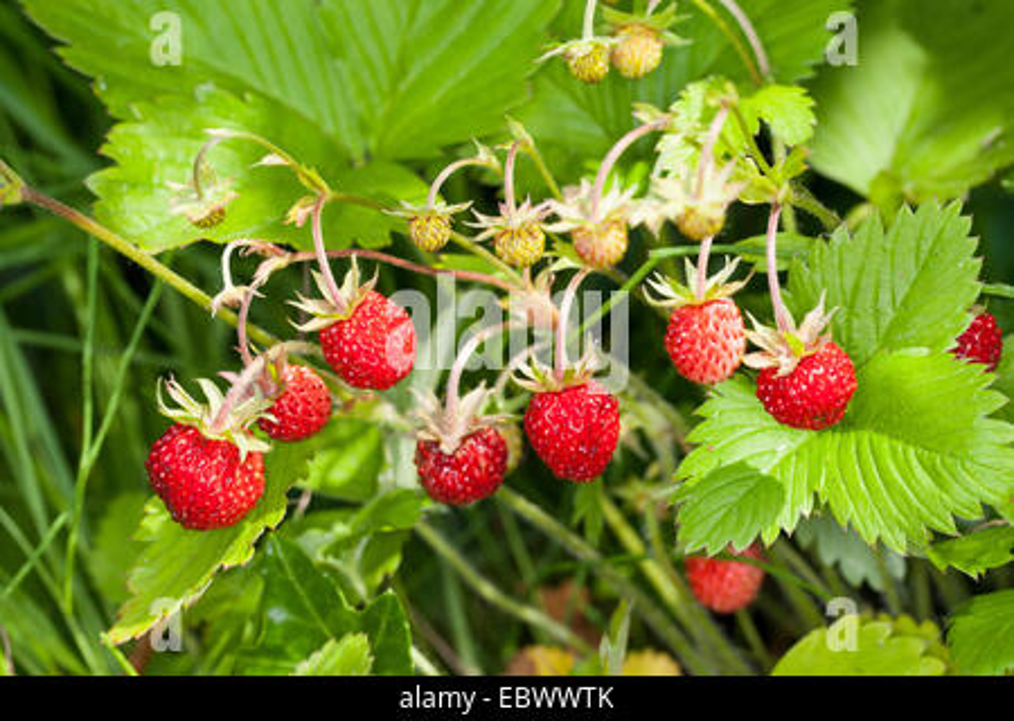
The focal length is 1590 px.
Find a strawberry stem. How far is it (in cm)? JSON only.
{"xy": [774, 271], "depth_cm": 19.3}
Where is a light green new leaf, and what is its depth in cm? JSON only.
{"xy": [199, 550], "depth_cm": 22.1}
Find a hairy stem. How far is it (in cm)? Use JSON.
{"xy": [138, 257], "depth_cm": 20.5}
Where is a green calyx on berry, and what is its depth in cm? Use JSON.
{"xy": [215, 417], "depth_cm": 20.1}
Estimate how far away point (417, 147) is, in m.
0.244
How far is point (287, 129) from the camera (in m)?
0.247
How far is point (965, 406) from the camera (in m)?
0.196
